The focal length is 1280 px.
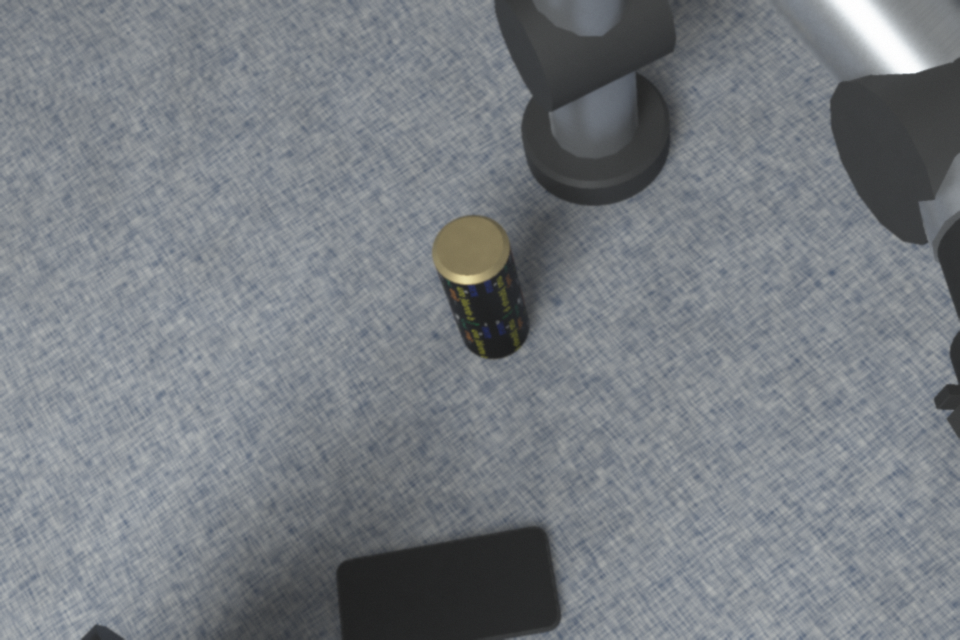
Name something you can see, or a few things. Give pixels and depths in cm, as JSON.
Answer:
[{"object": "phone", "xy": [452, 590], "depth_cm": 88.4}]

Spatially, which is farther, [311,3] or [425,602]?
[311,3]

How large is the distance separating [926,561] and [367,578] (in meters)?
0.381

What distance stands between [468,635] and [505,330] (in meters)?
0.215

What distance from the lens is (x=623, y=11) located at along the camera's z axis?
0.852m

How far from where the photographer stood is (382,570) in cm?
89.8

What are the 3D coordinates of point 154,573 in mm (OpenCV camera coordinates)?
(-237, 185, 930)

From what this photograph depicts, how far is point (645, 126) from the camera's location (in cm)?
99.2

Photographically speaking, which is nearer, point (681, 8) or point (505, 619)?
point (505, 619)

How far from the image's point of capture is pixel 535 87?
90.3 cm

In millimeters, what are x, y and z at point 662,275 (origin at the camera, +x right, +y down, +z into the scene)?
(139, -34, 974)

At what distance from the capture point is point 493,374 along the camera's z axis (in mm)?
959

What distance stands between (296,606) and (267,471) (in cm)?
10.6

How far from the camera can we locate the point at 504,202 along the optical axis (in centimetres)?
102.2

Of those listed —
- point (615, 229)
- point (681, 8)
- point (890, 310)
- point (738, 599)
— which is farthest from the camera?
point (681, 8)

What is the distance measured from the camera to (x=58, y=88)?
1138 mm

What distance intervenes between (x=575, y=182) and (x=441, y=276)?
176 mm

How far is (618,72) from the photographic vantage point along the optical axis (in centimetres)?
88.2
